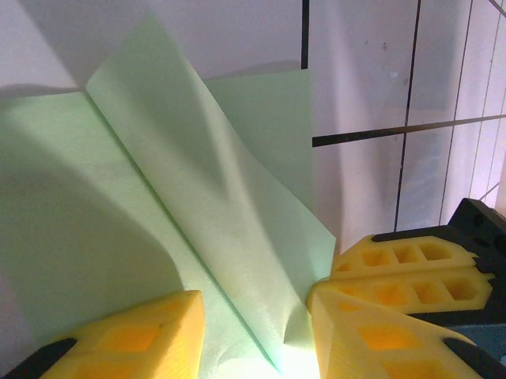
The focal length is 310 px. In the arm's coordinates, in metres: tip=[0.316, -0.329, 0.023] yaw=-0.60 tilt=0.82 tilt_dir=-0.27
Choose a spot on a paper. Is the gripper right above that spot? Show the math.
Paper: at (266, 249)
Going straight down, the gripper lands at: (230, 290)
Error right in the image ~ 0.014 m
Error up in the image ~ 0.012 m
Image right, in the arm's axes = (cos(yaw), sin(yaw)) = (cos(-0.60), sin(-0.60)) = (0.825, -0.565)
Image up, in the arm's axes = (-sin(yaw), cos(yaw)) = (0.565, 0.825)
Move = error right * image right + error up * image up = 0.014 * (0.825, -0.565) + 0.012 * (0.565, 0.825) = (0.018, 0.002) m
Target = tip + move = (0.316, -0.329) + (0.018, 0.002) = (0.334, -0.327) m
Distance to move = sqrt(0.018**2 + 0.002**2) = 0.018 m
Lined up (within 0.02 m)? 0.018 < 0.02, so yes
